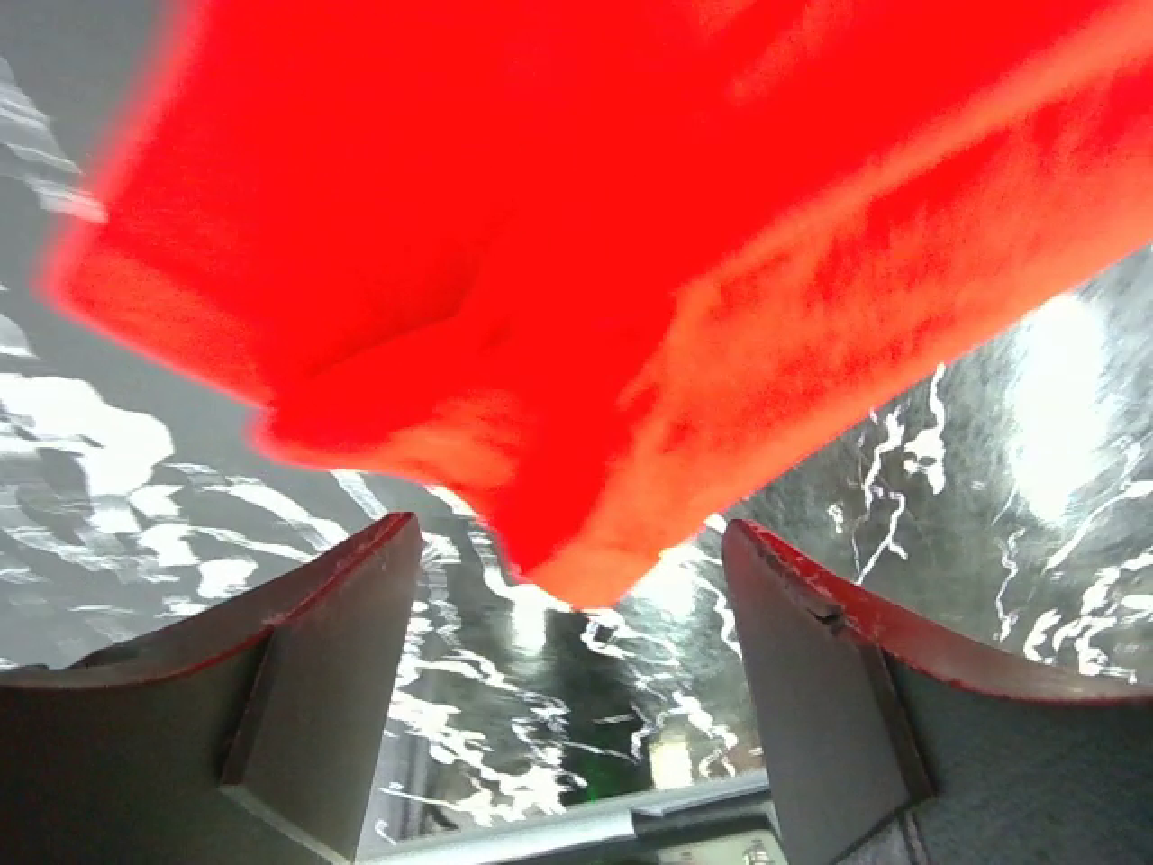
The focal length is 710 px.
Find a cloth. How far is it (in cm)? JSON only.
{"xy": [573, 265], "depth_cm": 15.2}
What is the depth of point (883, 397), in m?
0.171
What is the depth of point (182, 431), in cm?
18.4
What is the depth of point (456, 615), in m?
0.244
